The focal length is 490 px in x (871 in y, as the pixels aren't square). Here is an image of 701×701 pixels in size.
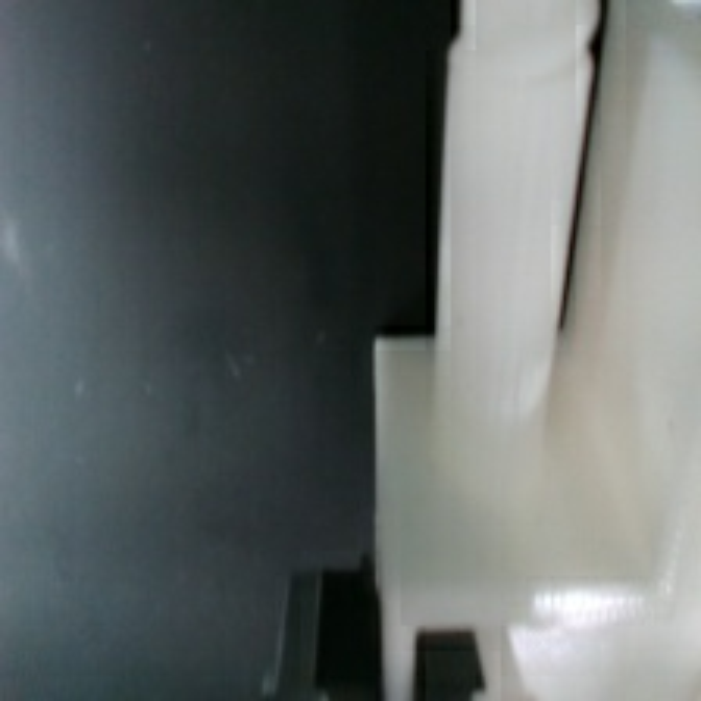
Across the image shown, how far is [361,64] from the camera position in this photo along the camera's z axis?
0.227 ft

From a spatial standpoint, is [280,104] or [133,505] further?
[133,505]

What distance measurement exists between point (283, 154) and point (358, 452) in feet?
0.113

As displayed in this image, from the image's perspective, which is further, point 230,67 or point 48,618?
point 48,618

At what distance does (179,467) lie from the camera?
3.67 inches

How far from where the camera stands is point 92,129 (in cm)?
7.3

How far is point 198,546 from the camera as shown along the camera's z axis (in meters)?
0.100

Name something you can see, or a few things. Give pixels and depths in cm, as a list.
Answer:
- black table [173,345]: 8.5 cm

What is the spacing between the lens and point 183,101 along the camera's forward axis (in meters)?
0.071

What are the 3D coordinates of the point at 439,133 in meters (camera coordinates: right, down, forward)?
(0.012, -0.017, 0.071)

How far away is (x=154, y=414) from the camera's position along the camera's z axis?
8.9 cm

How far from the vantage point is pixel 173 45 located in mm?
69

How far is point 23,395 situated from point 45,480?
11 millimetres

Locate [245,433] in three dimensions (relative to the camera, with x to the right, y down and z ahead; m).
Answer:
(-0.020, 0.009, 0.090)

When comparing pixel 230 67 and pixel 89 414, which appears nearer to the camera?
pixel 230 67

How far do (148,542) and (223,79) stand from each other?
0.188ft

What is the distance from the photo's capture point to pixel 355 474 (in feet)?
0.306
